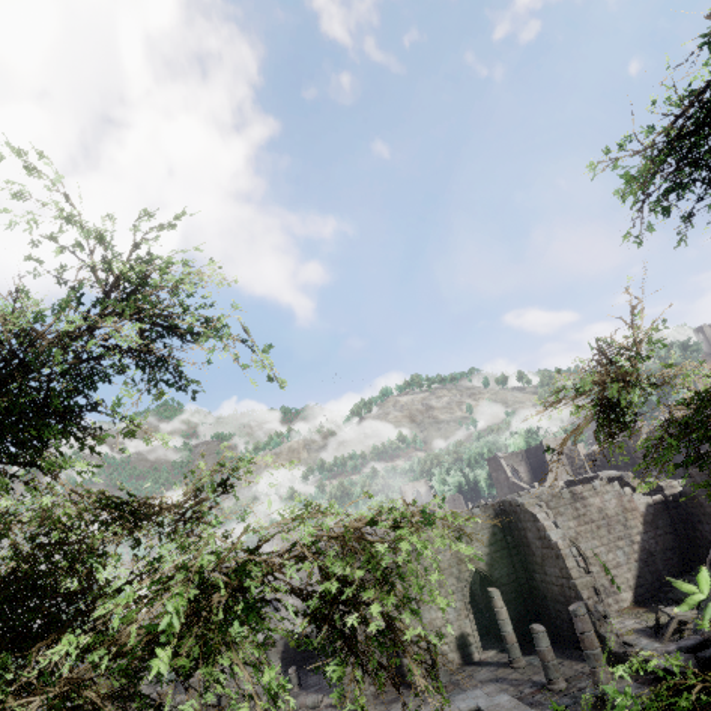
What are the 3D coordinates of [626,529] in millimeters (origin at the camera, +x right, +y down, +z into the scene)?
(14977, 9788, 26249)

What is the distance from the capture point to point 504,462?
48279 mm

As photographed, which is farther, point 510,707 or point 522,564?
point 522,564

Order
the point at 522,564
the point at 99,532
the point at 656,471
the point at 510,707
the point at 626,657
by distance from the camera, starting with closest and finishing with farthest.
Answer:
1. the point at 99,532
2. the point at 510,707
3. the point at 626,657
4. the point at 522,564
5. the point at 656,471

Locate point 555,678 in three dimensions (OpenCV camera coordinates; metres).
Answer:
(7.53, 12.23, 17.28)

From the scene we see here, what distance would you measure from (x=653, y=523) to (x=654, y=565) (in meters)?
2.24

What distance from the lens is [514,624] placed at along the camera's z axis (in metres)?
23.7

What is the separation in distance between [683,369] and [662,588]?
25850 mm

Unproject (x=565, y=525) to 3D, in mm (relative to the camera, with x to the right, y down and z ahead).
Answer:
(11549, 9451, 25953)

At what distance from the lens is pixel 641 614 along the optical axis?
2316 cm

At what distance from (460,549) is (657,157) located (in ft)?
9.54

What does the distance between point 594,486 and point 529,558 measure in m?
6.44

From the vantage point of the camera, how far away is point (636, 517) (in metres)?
26.6

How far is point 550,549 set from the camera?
843 inches

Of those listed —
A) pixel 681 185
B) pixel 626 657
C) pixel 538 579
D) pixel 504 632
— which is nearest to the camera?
pixel 681 185

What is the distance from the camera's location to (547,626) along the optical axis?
74.8 ft

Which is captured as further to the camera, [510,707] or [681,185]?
[510,707]

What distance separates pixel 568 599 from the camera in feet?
67.7

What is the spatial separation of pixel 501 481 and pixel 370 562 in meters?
48.7

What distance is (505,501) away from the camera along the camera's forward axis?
25121 mm

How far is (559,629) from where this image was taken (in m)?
21.8

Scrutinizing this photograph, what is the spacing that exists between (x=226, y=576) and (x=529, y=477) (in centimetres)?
5307
